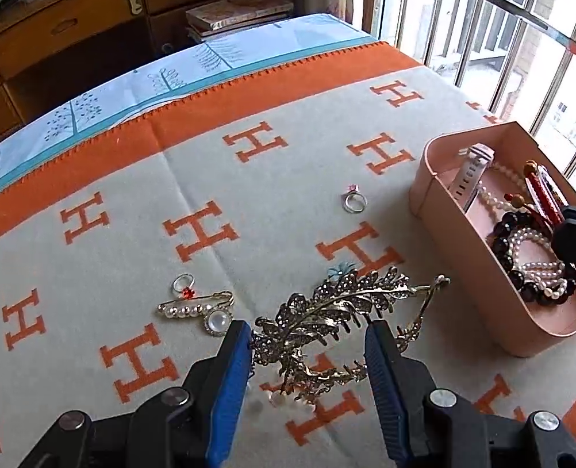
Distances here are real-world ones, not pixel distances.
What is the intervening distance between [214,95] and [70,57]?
90.3 centimetres

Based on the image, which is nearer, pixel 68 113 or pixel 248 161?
pixel 248 161

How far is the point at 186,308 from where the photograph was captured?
22.8 cm

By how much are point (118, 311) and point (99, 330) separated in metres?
0.020

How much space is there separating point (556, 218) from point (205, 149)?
0.288 m

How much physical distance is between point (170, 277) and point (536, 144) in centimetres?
32.7

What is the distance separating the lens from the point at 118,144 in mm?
335

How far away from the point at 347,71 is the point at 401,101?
0.083 meters

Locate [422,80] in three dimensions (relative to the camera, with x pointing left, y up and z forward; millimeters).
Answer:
(-164, 191, 386)

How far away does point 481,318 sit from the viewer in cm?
21.9

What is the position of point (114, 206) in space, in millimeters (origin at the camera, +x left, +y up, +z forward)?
(154, 25, 288)

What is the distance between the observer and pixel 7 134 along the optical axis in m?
0.859

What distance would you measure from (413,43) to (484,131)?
2.569 ft

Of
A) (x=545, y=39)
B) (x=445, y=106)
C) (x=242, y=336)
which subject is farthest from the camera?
(x=545, y=39)

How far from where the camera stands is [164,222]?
10.82 inches

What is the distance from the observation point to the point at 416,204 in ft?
0.858

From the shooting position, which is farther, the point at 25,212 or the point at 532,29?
the point at 532,29

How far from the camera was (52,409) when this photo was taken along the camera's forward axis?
0.189 metres

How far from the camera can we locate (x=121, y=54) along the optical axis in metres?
0.964

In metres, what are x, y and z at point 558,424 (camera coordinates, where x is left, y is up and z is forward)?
(-0.064, -0.045, 0.056)

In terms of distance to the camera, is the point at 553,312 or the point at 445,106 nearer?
the point at 553,312

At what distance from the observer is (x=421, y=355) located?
0.208 m

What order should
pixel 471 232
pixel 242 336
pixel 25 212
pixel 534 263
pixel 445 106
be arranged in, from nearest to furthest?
pixel 242 336, pixel 471 232, pixel 534 263, pixel 25 212, pixel 445 106
